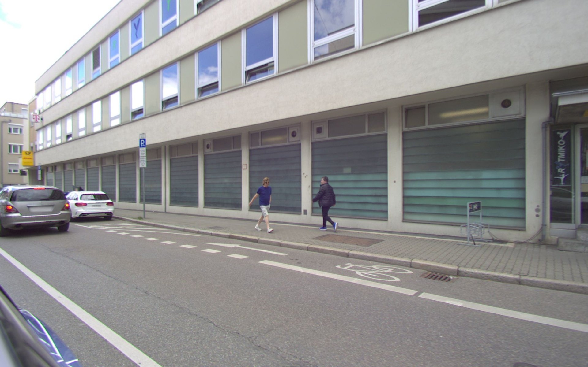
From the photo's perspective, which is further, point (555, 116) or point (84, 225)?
point (84, 225)

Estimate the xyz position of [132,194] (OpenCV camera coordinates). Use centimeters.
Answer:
(-1086, 78, 2108)

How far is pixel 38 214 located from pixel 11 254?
3.11 meters

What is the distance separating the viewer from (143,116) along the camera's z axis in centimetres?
1808

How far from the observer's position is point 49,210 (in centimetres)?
1008

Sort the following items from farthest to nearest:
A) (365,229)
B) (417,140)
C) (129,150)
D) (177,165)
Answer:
(129,150), (177,165), (365,229), (417,140)

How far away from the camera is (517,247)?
689 centimetres

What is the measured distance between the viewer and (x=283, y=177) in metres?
12.2

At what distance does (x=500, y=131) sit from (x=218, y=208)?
11505 millimetres

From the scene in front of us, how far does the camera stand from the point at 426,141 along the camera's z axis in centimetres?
876

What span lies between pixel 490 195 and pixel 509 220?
0.72 m

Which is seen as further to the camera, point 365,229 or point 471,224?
point 365,229

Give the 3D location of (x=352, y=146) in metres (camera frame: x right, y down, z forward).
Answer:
(2.11, -1.18, 10.14)

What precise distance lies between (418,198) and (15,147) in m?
56.0

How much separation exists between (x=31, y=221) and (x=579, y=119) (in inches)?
592

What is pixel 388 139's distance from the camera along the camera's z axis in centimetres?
934

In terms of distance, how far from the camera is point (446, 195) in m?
8.42

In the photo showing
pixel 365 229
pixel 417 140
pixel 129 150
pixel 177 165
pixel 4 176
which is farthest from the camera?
pixel 4 176

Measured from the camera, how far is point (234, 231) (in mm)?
9769

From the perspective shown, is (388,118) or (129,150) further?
(129,150)

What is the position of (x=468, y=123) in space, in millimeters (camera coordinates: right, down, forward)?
(4708, -1503, 8031)

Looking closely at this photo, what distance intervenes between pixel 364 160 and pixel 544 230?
4827 mm

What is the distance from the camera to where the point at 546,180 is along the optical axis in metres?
6.95
